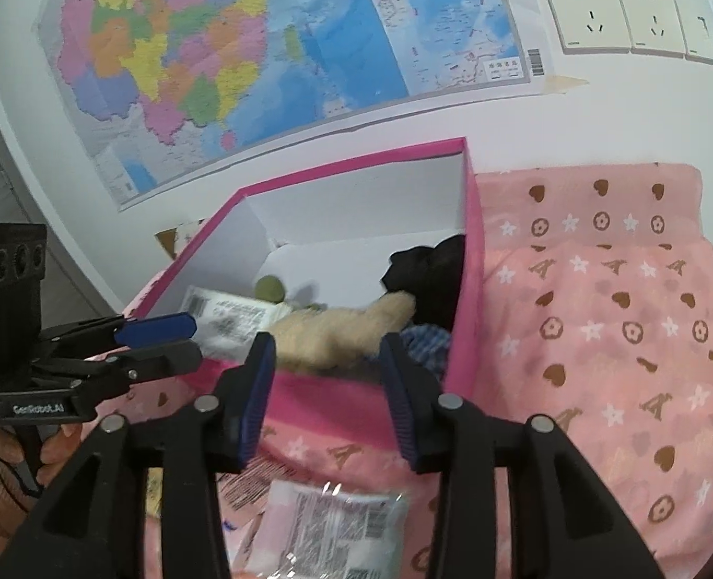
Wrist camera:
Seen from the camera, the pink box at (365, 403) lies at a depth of 5.7 inches.
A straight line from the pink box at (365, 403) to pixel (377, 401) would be 0.4 inches long.
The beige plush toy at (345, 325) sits 7.5 inches from the camera.
